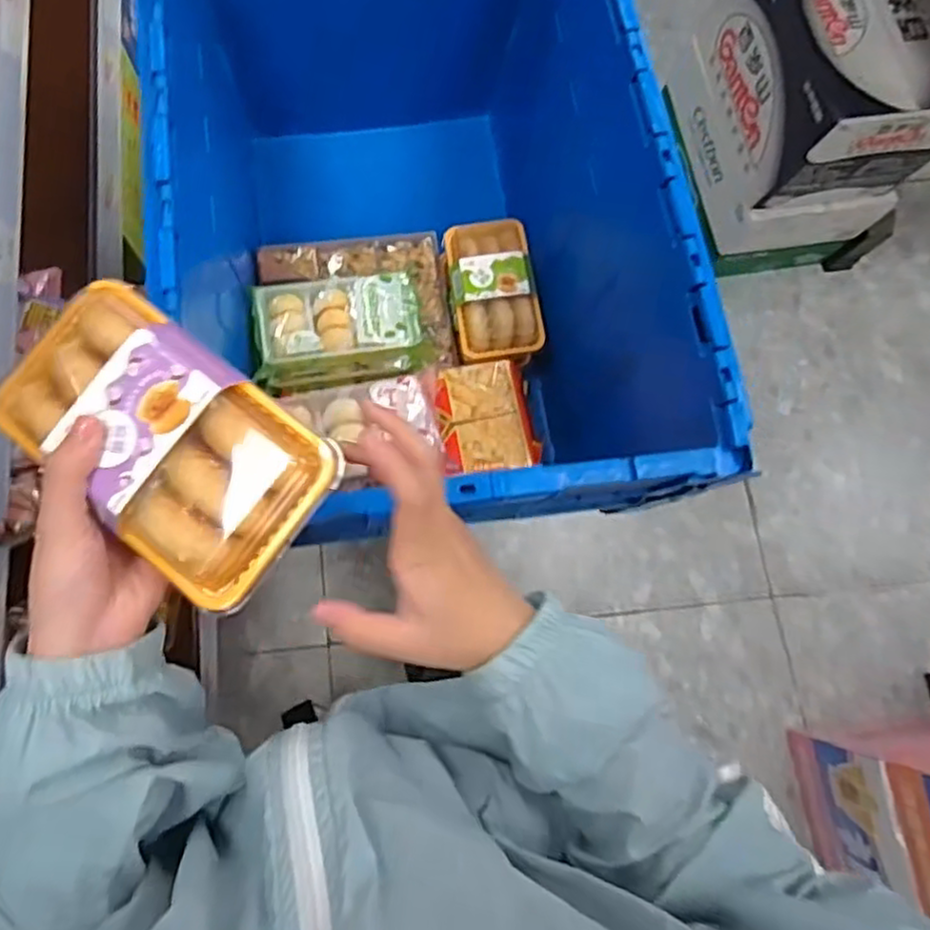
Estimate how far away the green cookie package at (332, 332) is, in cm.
73.3
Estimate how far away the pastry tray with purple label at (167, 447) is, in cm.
32.2
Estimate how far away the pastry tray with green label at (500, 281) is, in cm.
78.4
